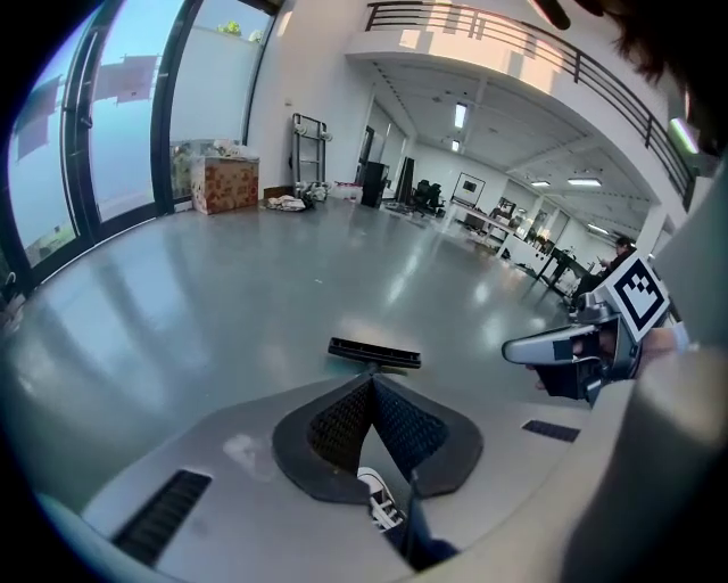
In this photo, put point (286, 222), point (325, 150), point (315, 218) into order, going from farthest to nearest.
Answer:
point (325, 150)
point (315, 218)
point (286, 222)

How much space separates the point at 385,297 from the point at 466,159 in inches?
306.47

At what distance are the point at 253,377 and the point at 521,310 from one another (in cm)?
152.3

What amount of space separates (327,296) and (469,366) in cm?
59.8

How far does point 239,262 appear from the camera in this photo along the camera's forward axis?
28.39 inches

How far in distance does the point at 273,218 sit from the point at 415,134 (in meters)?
7.02

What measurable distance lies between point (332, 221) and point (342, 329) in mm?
1221

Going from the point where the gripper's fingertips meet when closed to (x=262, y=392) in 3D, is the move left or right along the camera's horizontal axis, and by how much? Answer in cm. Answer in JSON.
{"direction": "left", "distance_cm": 26.3}

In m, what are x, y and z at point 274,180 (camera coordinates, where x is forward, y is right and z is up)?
(1.808, -1.156, 1.389)

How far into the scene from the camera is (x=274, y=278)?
2.268ft

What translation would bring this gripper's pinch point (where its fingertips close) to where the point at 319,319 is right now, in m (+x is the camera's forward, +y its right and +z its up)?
(0.464, -0.170, -0.047)

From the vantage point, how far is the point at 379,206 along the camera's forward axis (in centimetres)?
392.4

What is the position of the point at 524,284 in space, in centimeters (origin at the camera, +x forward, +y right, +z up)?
(148.8, 174.1, 6.6)

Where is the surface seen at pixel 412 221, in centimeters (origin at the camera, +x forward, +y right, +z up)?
(231.7, 66.0, 98.3)

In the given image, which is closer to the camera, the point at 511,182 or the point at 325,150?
the point at 325,150

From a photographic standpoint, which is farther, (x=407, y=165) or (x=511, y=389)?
(x=407, y=165)

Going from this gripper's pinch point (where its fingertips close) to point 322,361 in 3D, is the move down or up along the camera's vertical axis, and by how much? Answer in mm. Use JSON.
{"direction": "down", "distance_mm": 149}

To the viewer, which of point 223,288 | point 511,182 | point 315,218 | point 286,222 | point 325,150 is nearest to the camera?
point 223,288

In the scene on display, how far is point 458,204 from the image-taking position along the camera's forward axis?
207.6 cm

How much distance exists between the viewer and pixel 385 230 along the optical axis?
1602mm

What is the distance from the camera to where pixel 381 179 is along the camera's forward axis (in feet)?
11.11

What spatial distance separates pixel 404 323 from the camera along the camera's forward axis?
0.65 m

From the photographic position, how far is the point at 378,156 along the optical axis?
4202mm

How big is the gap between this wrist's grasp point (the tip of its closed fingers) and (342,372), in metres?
0.39

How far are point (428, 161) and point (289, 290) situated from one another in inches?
303.92

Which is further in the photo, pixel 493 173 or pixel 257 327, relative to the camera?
pixel 493 173

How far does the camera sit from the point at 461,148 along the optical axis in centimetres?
459.5
